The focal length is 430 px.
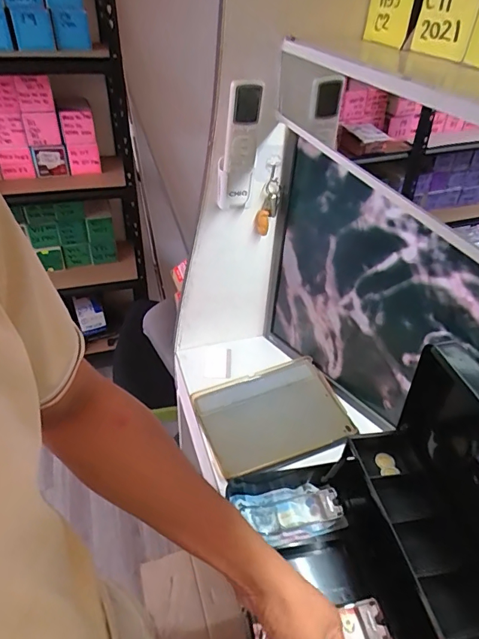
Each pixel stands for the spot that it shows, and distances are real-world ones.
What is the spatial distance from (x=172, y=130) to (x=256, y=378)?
0.936 m

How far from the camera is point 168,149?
4.652ft

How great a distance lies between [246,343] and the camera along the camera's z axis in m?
0.886

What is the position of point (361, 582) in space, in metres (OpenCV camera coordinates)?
(0.154, 0.330, 0.542)

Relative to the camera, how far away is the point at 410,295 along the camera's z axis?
59.9 cm

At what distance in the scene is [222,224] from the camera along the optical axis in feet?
2.284

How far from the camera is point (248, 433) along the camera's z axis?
70.9 cm

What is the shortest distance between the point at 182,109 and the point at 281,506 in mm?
1124

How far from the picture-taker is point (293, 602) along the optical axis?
1.290ft

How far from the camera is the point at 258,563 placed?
39.7cm

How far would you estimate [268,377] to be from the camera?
2.600 feet

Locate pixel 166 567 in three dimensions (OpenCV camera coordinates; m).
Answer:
(-0.206, 0.698, 1.214)

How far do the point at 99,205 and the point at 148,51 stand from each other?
471 millimetres

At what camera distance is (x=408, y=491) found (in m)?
0.520

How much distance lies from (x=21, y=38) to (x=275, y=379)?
0.985 m

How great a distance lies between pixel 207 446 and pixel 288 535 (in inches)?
7.05

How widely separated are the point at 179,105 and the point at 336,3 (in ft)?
2.873

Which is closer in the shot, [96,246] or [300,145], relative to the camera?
[300,145]

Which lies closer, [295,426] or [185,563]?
[295,426]

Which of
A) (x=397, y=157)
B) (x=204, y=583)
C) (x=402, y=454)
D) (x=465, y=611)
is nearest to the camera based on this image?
(x=465, y=611)

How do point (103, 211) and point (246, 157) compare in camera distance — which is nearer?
point (246, 157)

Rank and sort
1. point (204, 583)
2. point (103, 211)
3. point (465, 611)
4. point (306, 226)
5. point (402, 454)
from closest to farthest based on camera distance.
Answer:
point (465, 611), point (402, 454), point (306, 226), point (204, 583), point (103, 211)

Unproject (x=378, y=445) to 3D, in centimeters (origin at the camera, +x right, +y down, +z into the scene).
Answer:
(18.7, 16.9, 58.0)
